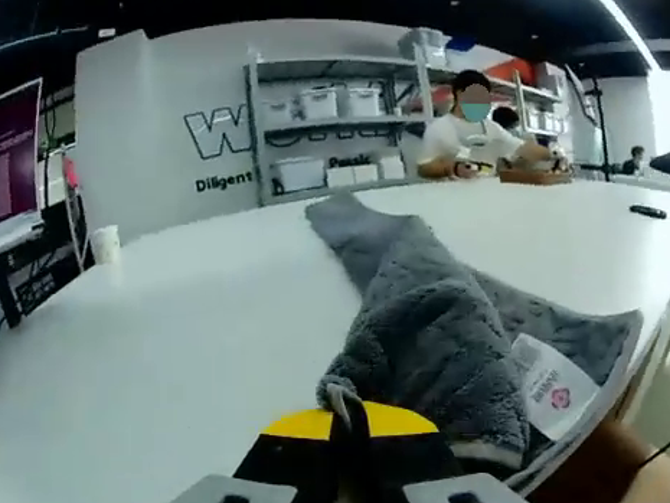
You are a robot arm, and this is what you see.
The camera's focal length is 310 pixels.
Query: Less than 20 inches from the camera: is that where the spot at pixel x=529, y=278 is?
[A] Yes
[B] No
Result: A
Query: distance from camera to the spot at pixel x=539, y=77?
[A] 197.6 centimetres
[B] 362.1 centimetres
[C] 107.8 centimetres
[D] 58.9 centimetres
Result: B
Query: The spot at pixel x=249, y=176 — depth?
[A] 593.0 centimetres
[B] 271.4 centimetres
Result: B
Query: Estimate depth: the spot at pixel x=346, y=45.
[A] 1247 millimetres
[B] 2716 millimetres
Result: B
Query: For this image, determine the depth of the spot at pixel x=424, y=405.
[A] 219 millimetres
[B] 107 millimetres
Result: B
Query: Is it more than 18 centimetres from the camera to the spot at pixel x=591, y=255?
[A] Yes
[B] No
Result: A
